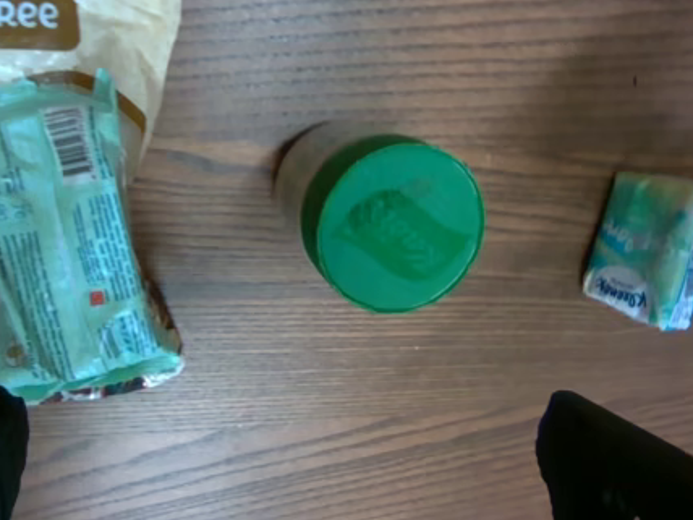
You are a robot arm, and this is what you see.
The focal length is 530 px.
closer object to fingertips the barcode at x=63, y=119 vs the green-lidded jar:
The green-lidded jar.
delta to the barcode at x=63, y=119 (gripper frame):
0.074 m to the left; 0.026 m up; 0.115 m forward.
